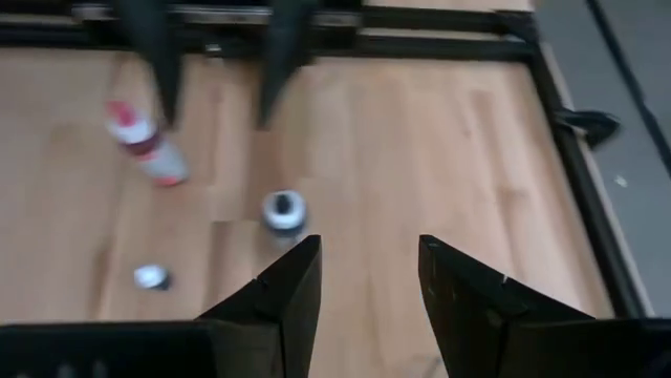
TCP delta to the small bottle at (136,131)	left: 17.5cm, up: 0.4cm, forward: 17.1cm
